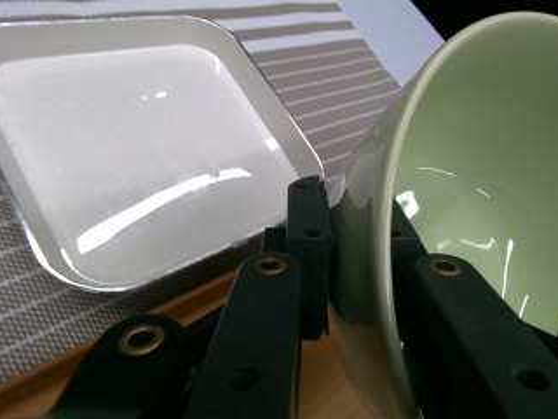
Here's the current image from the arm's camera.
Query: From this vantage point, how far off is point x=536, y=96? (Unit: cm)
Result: Roughly 9.7 cm from the viewpoint.
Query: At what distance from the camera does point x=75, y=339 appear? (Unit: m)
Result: Estimated at 0.159 m.
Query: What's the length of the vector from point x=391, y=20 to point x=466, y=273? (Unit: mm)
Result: Roughly 399 mm.
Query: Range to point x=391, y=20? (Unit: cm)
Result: Looks like 39.1 cm.
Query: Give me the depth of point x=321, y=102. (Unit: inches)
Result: Its depth is about 11.1 in.
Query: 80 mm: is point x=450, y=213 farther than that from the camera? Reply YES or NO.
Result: YES
